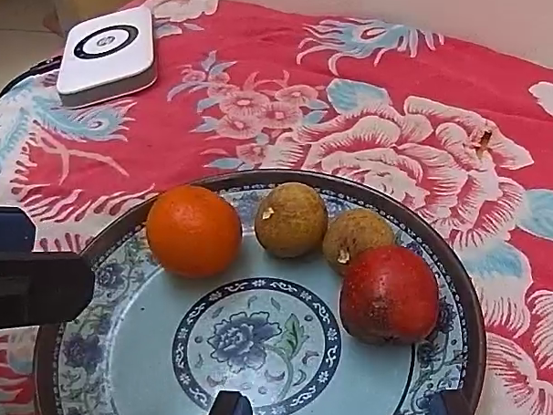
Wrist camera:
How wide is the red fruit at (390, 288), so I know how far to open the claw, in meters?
0.030 meters
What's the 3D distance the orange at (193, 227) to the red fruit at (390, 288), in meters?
0.071 meters
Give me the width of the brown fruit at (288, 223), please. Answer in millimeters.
26 millimeters
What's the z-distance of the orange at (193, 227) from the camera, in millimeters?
187 millimeters
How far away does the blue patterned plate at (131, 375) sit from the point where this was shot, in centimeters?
17.7 centimeters
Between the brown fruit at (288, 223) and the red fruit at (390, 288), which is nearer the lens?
the red fruit
